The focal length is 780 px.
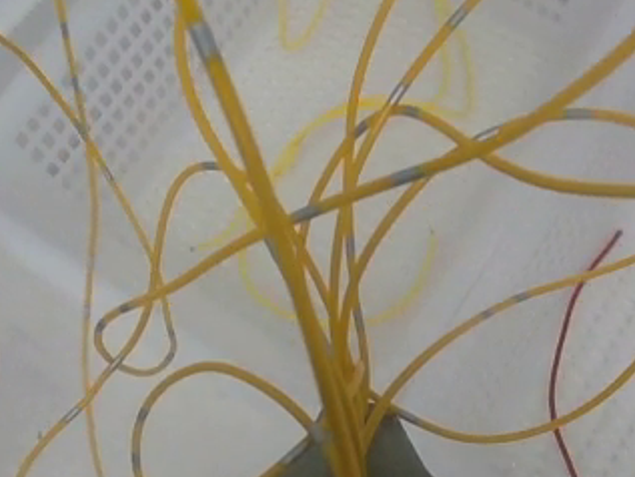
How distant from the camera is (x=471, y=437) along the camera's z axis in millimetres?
415

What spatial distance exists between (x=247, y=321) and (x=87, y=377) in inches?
4.07

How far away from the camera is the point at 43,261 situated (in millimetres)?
395

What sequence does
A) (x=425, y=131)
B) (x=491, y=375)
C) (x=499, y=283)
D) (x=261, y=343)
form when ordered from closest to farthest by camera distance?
(x=499, y=283) → (x=491, y=375) → (x=261, y=343) → (x=425, y=131)

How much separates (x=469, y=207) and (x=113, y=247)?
0.741 feet

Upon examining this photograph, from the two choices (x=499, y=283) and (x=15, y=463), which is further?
(x=15, y=463)

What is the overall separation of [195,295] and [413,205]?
14.8 centimetres

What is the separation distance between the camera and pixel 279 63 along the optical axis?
1.823 ft

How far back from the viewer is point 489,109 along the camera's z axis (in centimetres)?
52.2

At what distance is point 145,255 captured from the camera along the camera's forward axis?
0.509 metres

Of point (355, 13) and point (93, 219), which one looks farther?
point (355, 13)

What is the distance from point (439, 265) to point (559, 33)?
172 millimetres

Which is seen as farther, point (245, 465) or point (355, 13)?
point (355, 13)

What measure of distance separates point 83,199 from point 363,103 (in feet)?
0.620

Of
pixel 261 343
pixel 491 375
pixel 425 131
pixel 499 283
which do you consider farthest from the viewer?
pixel 425 131

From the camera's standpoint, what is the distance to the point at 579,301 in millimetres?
461

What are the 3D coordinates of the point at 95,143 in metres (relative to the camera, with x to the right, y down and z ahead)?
(-0.132, -0.056, 0.490)

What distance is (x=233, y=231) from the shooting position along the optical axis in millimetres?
507

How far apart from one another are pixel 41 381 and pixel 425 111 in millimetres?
294

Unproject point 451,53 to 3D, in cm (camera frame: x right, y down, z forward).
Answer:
(9.1, -12.3, 54.3)

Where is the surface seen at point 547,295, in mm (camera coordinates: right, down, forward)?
(135, 33, 451)

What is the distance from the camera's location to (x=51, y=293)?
1.667 feet

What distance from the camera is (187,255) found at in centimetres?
50.4
